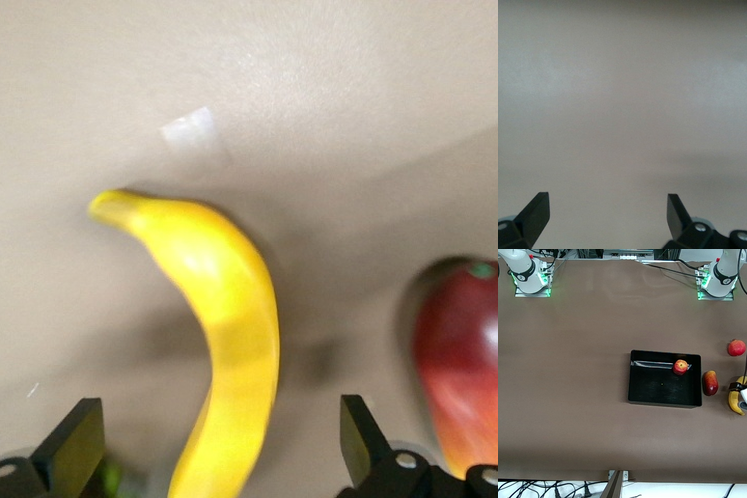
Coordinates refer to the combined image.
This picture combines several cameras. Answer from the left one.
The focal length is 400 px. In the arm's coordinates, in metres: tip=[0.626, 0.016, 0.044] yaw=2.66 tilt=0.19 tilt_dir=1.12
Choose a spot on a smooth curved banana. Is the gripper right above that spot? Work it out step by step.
Smooth curved banana: at (226, 343)
Where the gripper would land: (225, 385)
Gap right in the image ~ 0.001 m
Gap up in the image ~ 0.020 m
Image right, in the arm's axes = (cos(yaw), sin(yaw)) = (cos(2.66), sin(2.66)) = (-0.886, 0.463)
Image up, in the arm's axes = (-sin(yaw), cos(yaw)) = (-0.463, -0.886)
Move = gap right * image right + gap up * image up = 0.001 * (-0.886, 0.463) + 0.020 * (-0.463, -0.886) = (-0.010, -0.017) m
Goal = tip + move = (0.626, 0.016) + (-0.010, -0.017) = (0.616, -0.001) m
Distance to move = sqrt((-0.010)**2 + (-0.017)**2) = 0.01972 m
Lined up (within 0.02 m)? 0.01972 < 0.02, so yes
